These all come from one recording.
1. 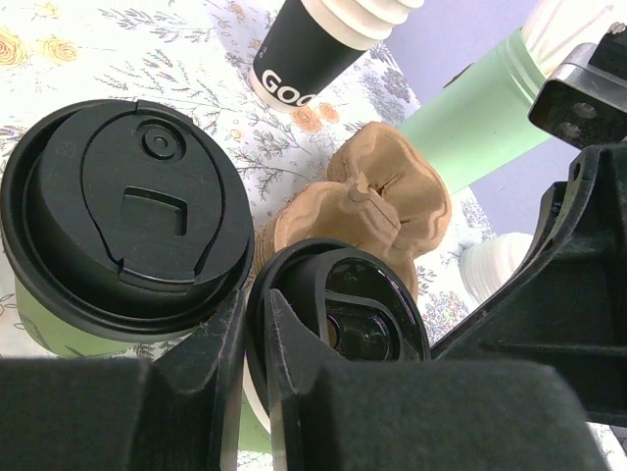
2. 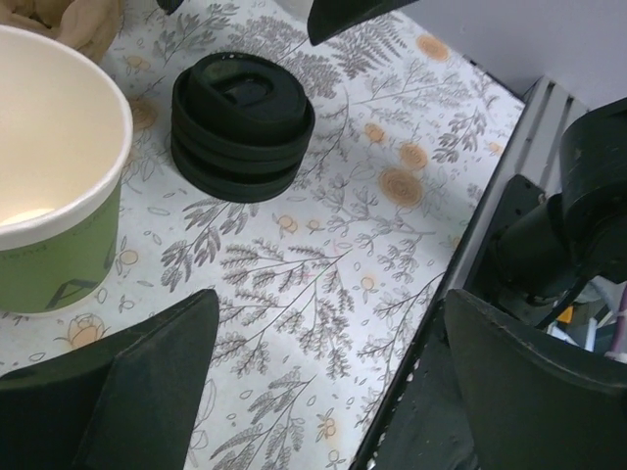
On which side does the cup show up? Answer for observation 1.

right

